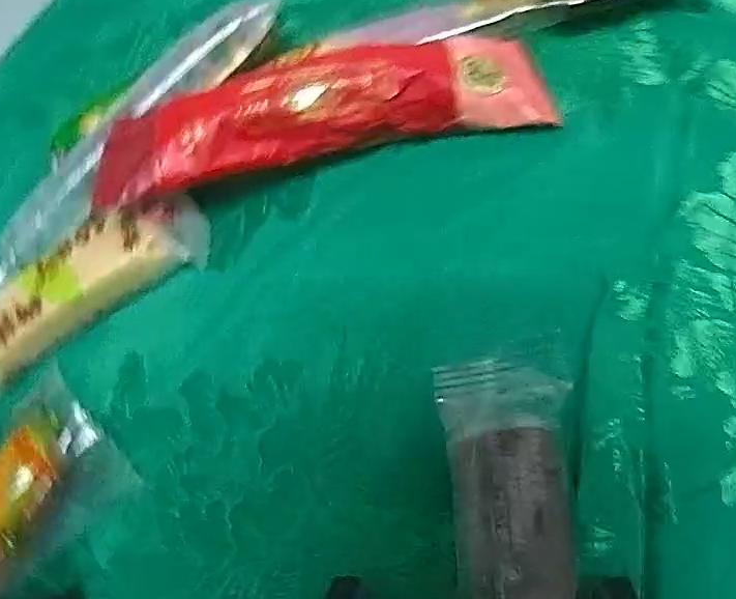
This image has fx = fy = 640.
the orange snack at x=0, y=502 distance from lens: 15.3 centimetres.
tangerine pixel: Not in frame.
